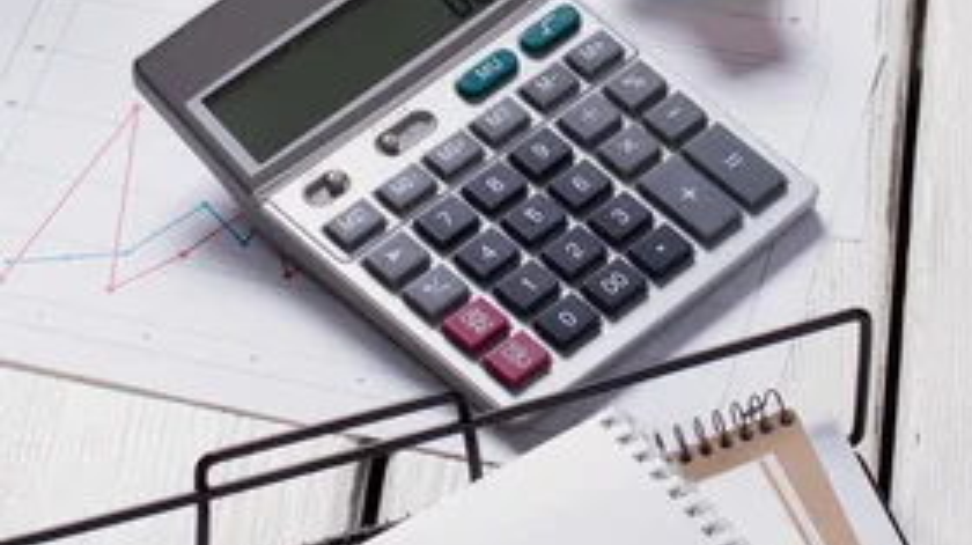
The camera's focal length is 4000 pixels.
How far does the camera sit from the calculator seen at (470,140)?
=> 125.3 cm.
